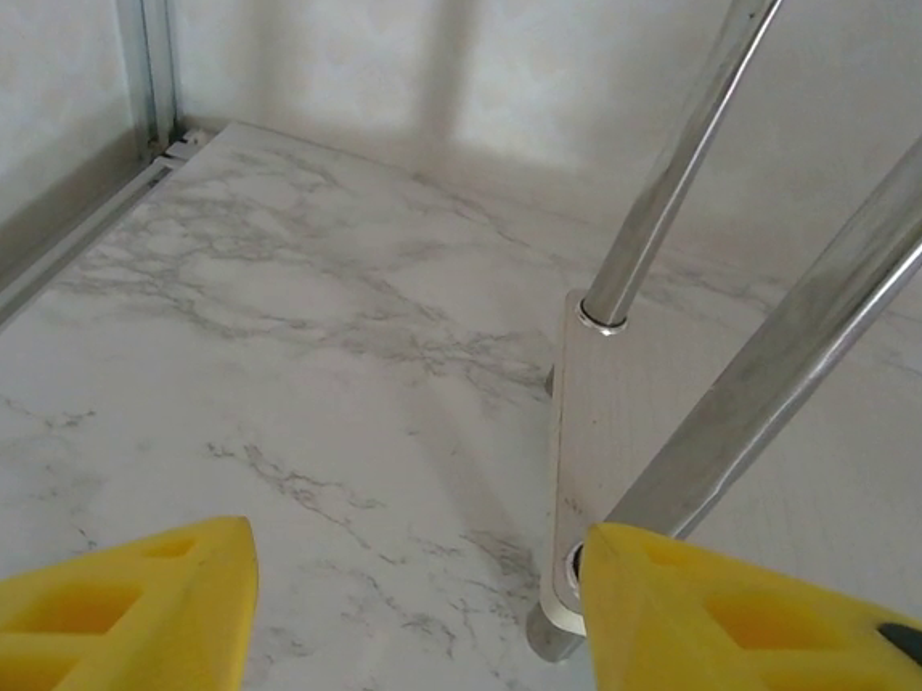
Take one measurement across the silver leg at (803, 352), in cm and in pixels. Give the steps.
Physical size ~ 1.9 cm
Opposite edges: (766, 320), (827, 373)
Apparent size = sqrt((827 - 766)**2 + (373 - 320)**2) = 81 px
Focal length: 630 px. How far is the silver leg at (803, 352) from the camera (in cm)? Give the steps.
Distance from the camera = focal length * physical size / apparent size = 630 * 1.9 / 81 = 14.8 cm
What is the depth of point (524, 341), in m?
0.43
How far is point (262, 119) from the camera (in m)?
0.56
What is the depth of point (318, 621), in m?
0.28
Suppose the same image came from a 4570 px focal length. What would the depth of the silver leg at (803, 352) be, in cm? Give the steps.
Distance from the camera = focal length * physical size / apparent size = 4570 * 1.9 / 81 = 107.2 cm
